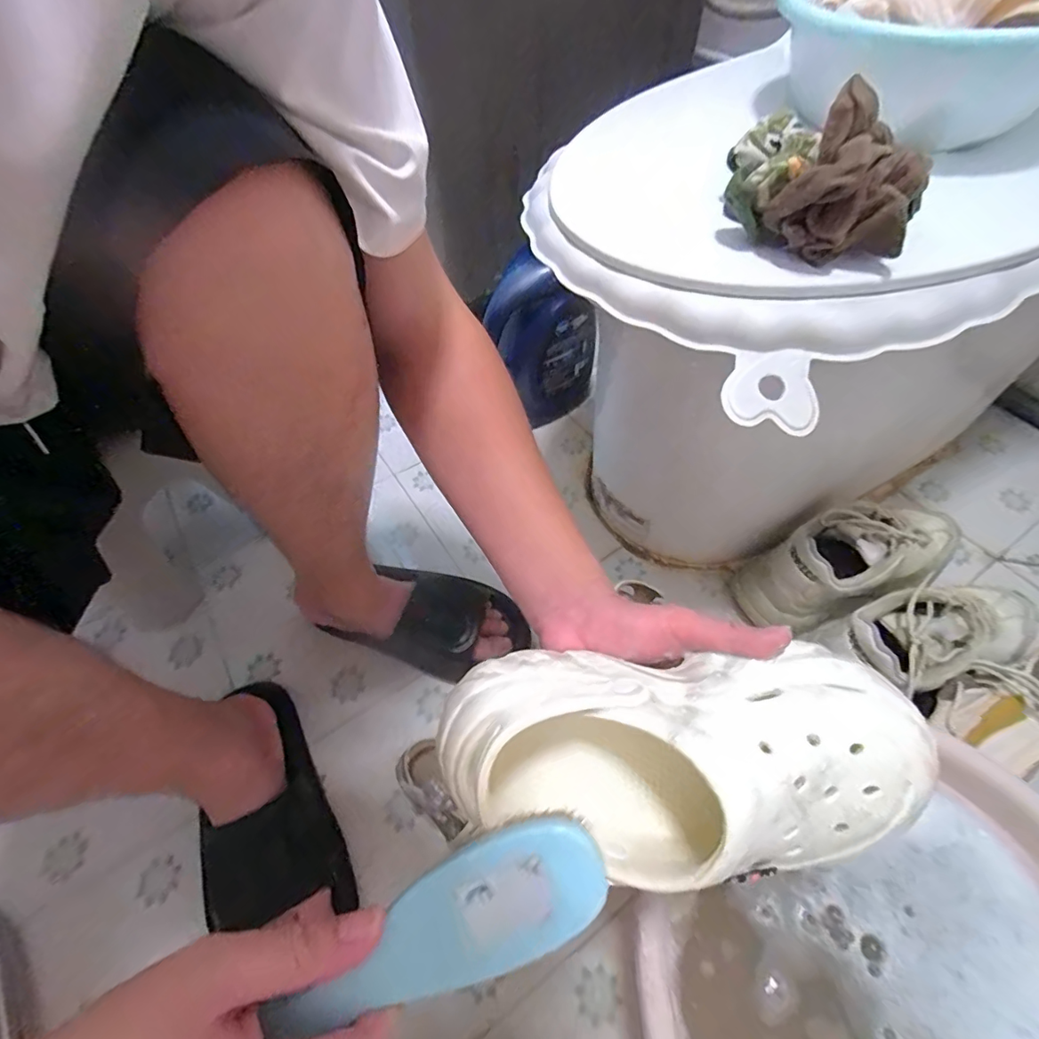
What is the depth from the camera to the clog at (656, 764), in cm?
26.8
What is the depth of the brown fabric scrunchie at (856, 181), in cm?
28.2
